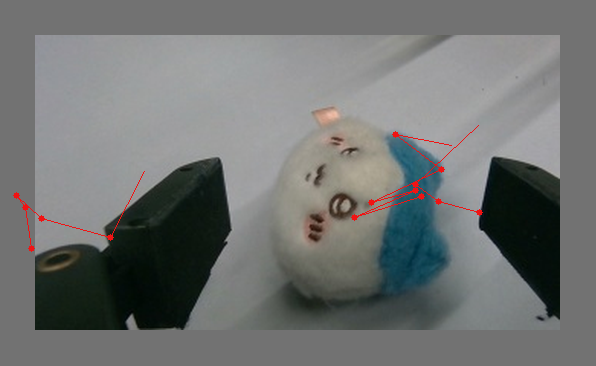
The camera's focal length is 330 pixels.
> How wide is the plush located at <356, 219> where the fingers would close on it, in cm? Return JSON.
{"answer_cm": 5.0}
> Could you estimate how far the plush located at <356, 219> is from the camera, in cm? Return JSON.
{"answer_cm": 9.4}
